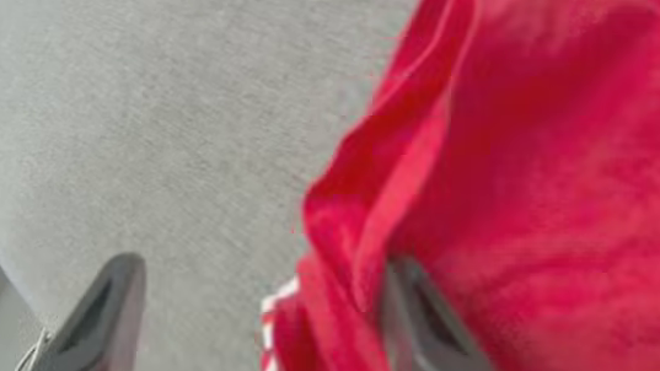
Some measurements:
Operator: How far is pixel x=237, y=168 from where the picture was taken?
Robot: 8.6 inches
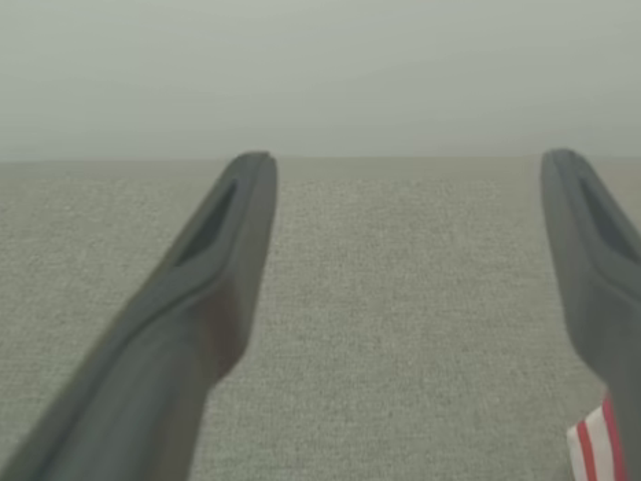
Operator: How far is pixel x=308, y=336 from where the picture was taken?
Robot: 13.2 inches
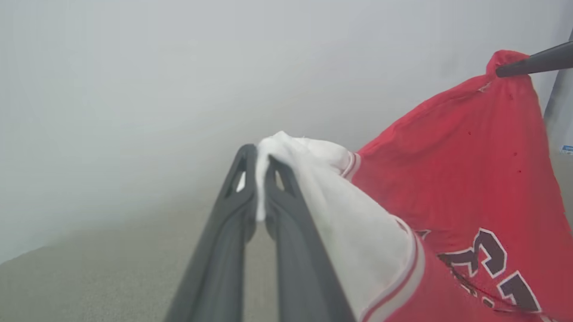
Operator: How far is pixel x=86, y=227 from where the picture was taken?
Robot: 19.7 inches
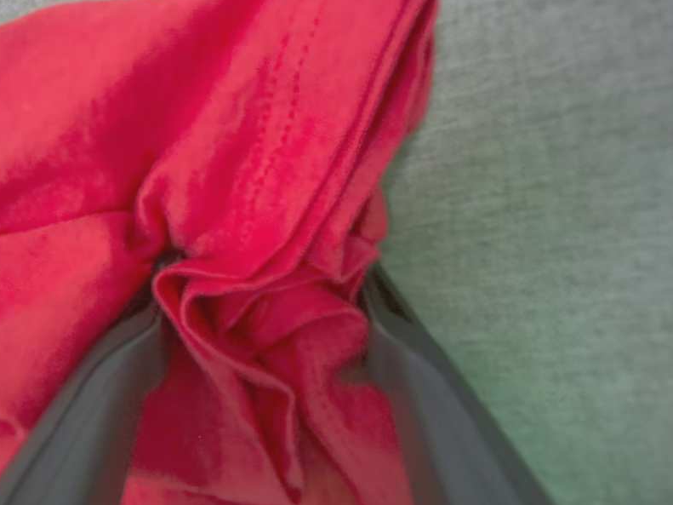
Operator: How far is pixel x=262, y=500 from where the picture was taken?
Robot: 3.7 inches
